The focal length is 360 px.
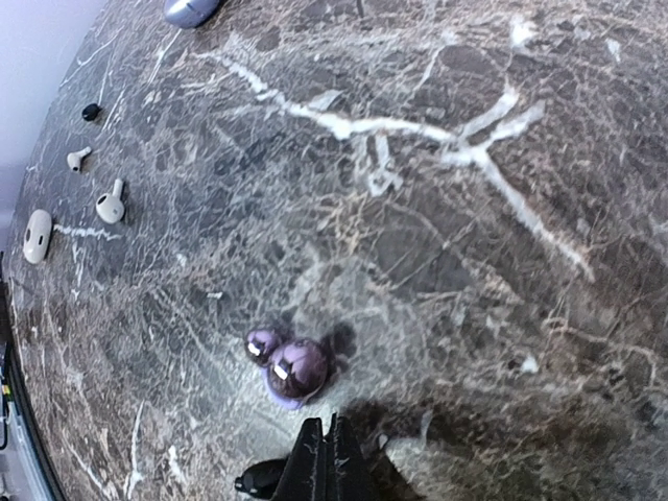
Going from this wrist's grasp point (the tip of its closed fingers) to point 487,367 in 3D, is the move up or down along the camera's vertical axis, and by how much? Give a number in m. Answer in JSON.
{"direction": "up", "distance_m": 0.023}

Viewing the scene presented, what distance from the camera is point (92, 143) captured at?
262mm

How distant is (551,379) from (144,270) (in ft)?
0.579

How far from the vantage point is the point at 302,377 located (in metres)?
0.093

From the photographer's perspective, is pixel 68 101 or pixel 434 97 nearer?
pixel 434 97

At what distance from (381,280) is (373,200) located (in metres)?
0.024

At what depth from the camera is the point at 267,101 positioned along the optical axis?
141mm

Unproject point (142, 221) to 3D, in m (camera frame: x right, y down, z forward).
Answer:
(-0.098, -0.016, 0.177)

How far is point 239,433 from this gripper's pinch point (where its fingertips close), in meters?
0.041

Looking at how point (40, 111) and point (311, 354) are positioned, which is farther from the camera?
point (40, 111)

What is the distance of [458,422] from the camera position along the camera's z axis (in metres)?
0.080

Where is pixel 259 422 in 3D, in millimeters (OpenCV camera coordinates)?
(-22, 59, 113)

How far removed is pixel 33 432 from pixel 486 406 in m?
0.432

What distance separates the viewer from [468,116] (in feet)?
0.309

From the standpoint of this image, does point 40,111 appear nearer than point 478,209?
No

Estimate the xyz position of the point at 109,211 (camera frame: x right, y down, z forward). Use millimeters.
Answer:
(-126, -24, 183)

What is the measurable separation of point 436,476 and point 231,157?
0.139 metres

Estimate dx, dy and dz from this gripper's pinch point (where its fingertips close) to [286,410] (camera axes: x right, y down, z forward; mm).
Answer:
(-12, 0, 14)

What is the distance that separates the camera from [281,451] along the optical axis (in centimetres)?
10.6

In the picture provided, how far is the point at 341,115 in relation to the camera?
0.118 m

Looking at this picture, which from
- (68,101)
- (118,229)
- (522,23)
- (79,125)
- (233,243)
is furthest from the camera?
(68,101)

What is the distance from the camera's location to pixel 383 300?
0.098 meters

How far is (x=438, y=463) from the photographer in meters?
0.080

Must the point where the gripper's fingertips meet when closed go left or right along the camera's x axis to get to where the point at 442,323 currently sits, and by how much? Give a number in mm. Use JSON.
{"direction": "right", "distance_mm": 30}

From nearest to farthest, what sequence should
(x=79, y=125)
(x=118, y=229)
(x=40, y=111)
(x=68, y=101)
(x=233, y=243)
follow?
(x=233, y=243)
(x=118, y=229)
(x=79, y=125)
(x=68, y=101)
(x=40, y=111)

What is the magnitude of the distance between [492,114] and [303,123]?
0.068 m

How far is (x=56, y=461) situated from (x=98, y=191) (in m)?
0.244
